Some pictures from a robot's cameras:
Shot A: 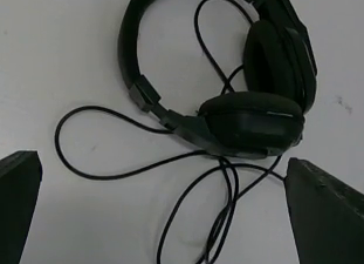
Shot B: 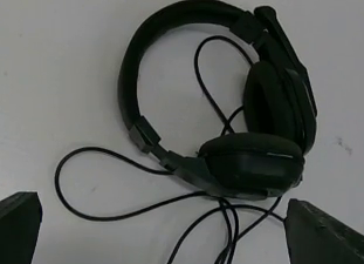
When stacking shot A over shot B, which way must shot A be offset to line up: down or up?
Down.

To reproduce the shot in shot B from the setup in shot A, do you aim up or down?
Up.

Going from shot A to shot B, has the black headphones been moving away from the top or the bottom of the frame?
The top.

